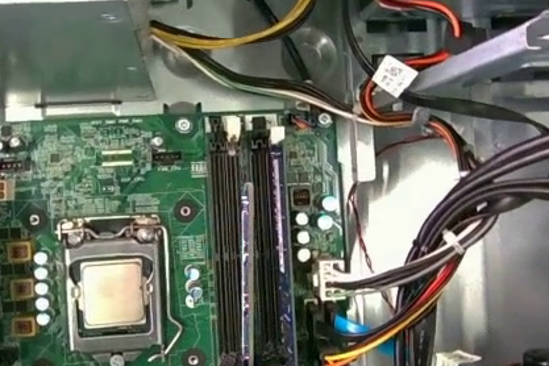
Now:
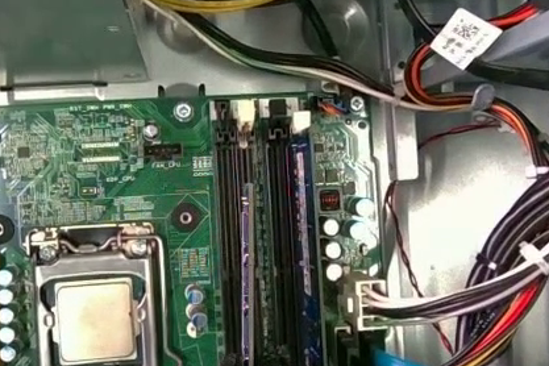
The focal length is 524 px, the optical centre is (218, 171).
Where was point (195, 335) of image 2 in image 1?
[192, 305]
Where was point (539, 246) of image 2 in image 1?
[456, 233]
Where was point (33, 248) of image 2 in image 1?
[63, 234]
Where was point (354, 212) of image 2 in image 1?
[321, 207]
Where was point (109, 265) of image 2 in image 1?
[124, 248]
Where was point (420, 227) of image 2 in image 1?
[378, 219]
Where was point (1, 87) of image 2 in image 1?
[36, 105]
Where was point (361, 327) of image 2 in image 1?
[323, 297]
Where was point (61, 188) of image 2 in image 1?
[85, 187]
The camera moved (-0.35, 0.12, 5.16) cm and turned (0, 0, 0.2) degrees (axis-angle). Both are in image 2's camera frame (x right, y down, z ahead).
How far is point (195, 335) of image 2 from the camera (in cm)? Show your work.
Match in image 1: (192, 305)
Lens distortion: small
Corrected for the turn = (192, 305) rotated by (0, 0, -0.2) degrees = (192, 305)
Parallax in y = 305 - 335 = -30 px
Pixels from centre = 305 - 171 = 134 px
Depth = (focal length * move down - pixels from centre * move ahead) / parallax = (524 * 0.12 - 134 * 5.16) / (-30) = (62.88 - 691.44) / (-30) = -628.56 / (-30) = 21.0 cm
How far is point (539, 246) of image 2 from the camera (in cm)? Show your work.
Match in image 1: (456, 233)
Lens distortion: small
Corrected for the turn = (456, 233) rotated by (0, 0, -0.2) degrees = (456, 232)
Parallax in x = 456 - 539 = -83 px
Pixels from centre = 456 - 218 = 238 px
Depth = (focal length * move right - pixels from centre * move ahead) / parallax = (524 * (-0.35) - 238 * 5.16) / (-83) = (-183.4 - 1228.08) / (-83) = -1411.48 / (-83) = 17.0 cm
